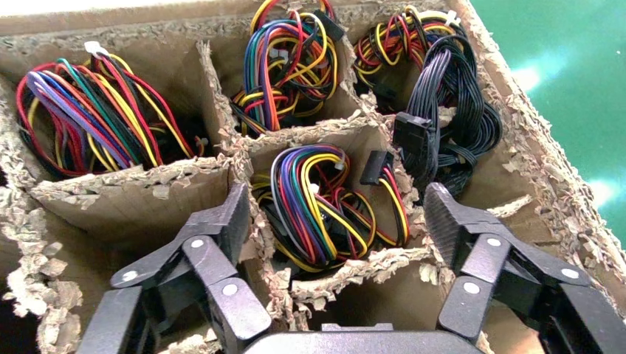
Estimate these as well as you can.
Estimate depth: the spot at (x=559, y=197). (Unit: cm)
20.6 cm

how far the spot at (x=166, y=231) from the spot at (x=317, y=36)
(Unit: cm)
16.2 cm

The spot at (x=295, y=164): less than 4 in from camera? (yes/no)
no

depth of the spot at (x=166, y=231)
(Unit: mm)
220 mm

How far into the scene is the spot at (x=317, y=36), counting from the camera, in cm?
19.1 cm

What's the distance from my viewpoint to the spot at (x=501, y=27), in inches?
19.2 in

